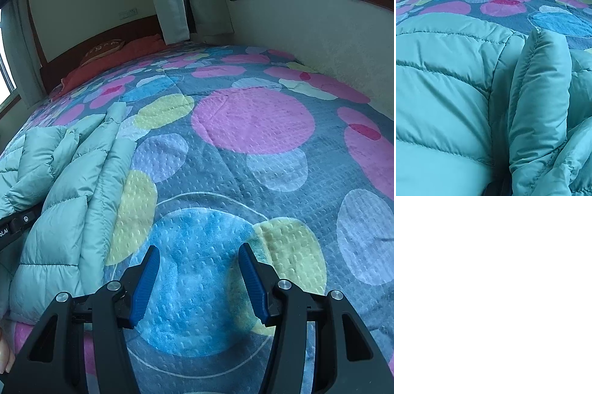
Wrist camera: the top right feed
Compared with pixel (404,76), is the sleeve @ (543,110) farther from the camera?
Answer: no
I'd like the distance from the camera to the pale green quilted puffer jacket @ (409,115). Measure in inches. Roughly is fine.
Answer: 4in
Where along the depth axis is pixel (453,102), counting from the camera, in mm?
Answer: 118mm
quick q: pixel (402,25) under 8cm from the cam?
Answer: no
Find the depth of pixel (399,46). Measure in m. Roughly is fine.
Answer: 0.14m
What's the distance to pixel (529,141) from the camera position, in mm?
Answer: 90mm
